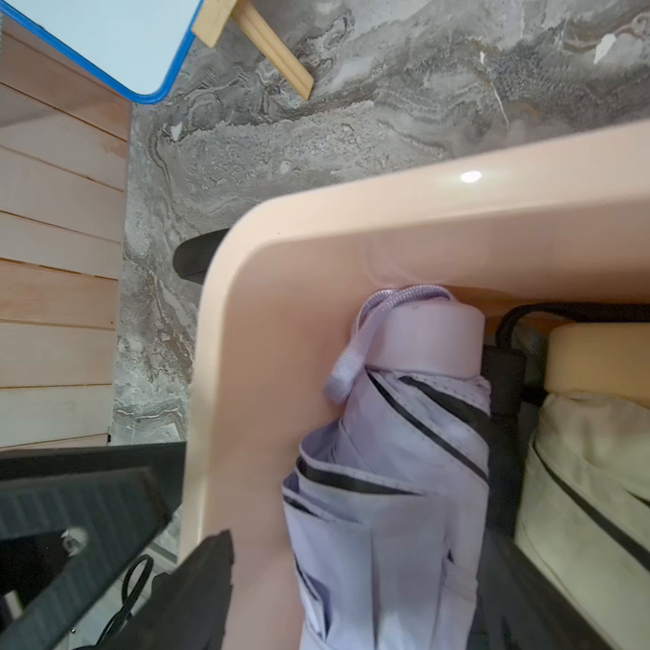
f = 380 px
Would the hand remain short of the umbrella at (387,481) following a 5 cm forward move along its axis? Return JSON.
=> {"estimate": false}
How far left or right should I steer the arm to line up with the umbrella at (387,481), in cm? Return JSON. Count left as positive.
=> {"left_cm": -0.8}
